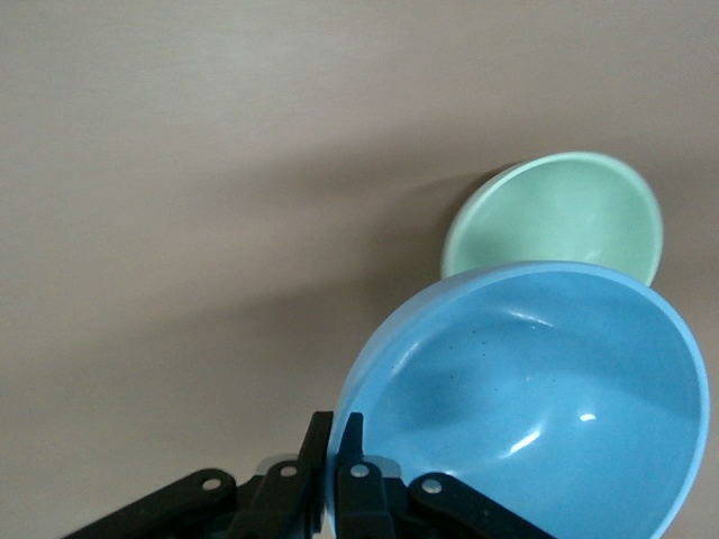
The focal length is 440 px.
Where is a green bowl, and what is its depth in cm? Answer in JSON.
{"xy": [562, 215], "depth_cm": 30.0}
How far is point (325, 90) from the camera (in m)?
0.267
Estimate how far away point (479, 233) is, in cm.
30.0
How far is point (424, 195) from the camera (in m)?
0.299
